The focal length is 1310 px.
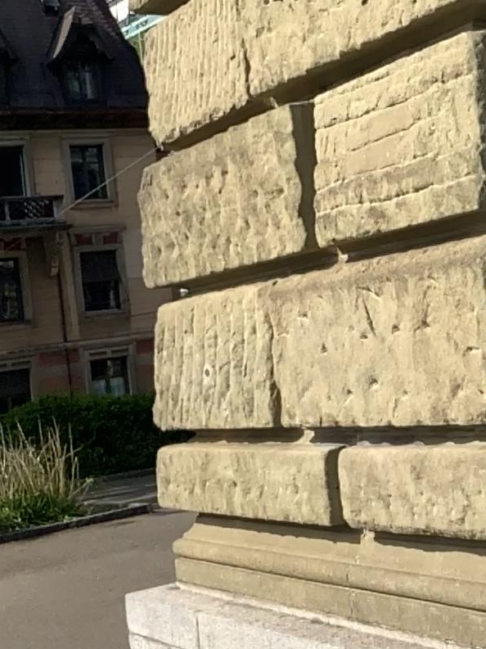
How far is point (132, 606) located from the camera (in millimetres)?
4619

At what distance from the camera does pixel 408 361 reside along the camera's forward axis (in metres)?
3.35

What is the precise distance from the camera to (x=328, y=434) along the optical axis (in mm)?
3719

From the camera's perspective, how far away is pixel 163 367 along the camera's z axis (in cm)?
470

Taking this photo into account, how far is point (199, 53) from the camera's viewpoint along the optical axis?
168 inches

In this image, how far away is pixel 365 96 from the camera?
3.48 m

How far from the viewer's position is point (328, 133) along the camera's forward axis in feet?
11.9

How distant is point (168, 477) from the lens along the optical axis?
4704mm

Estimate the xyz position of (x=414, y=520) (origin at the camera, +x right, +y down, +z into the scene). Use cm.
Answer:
(44, 50, 338)

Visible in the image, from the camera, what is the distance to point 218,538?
14.6 feet
